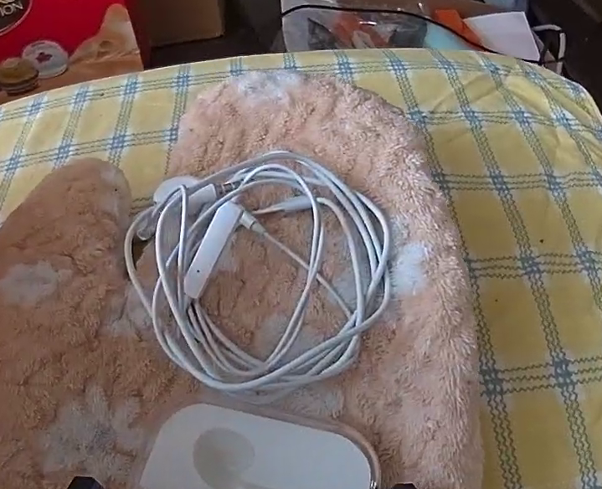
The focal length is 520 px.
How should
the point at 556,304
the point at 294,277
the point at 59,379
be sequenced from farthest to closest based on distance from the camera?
the point at 556,304
the point at 294,277
the point at 59,379

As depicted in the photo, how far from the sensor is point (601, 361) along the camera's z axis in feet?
0.541

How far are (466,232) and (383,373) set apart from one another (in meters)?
0.091

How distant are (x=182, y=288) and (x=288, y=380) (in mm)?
43

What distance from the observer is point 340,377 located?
0.444 feet

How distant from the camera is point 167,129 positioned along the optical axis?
0.804 ft

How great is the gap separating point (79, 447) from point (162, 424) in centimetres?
2.4

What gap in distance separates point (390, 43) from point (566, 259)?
18.45 inches

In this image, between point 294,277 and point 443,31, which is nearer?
point 294,277

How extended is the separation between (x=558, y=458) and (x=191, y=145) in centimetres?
16.7

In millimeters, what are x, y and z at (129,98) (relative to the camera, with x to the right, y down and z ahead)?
(-91, -83, 264)

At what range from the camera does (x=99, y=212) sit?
0.564 feet

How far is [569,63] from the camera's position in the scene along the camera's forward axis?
567 millimetres

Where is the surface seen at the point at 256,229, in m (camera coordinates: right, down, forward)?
(-0.013, -0.005, 0.157)

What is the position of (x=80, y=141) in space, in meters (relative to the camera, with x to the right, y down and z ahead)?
(-0.110, -0.057, 0.244)

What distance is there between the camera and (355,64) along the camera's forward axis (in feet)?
0.912

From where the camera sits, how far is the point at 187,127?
0.624ft

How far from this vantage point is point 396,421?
12.7 centimetres

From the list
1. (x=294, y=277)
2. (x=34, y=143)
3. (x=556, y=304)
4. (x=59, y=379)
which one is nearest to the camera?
(x=59, y=379)

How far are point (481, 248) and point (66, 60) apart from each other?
0.544m

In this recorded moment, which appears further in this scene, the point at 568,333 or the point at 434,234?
the point at 568,333

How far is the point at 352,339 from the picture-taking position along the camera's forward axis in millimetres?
135

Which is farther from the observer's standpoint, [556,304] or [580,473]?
[556,304]
